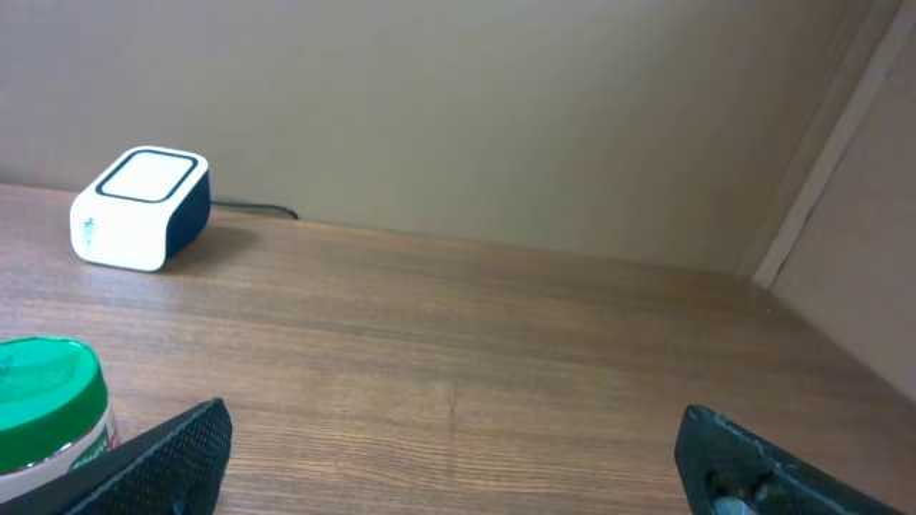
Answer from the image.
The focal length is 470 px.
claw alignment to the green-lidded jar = 17.5 centimeters to the left and 8.4 centimeters down
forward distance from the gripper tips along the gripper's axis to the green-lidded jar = 8.0 centimeters
